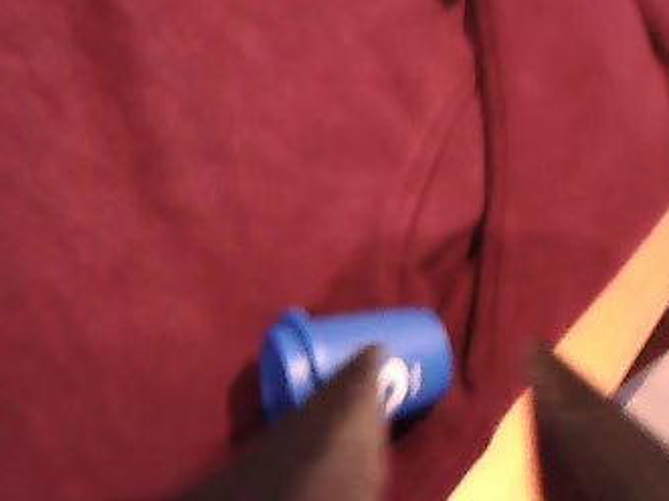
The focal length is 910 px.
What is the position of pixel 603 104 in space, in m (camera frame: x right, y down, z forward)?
(0.097, -0.053, 0.320)

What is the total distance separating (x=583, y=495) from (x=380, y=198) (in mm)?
198

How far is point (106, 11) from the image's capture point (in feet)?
0.965

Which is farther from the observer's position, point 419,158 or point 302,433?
point 419,158

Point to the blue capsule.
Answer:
(387, 336)

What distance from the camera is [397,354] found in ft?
0.740

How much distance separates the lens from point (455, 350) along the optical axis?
26.1 centimetres

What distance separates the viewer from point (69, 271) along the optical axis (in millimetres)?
246

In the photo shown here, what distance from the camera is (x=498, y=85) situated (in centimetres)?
31.3

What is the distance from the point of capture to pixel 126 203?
10.26 inches

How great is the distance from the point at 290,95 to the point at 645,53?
15.2cm

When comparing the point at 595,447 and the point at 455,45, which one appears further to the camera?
the point at 455,45

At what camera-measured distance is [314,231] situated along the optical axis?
0.897ft

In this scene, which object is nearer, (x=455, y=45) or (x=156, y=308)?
(x=156, y=308)

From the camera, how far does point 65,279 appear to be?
244mm

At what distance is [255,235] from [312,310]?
0.092ft

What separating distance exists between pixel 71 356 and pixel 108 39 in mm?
107

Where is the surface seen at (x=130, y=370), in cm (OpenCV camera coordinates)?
(-5.0, 2.9, 23.6)

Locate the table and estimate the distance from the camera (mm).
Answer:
(5, 81), 270 mm
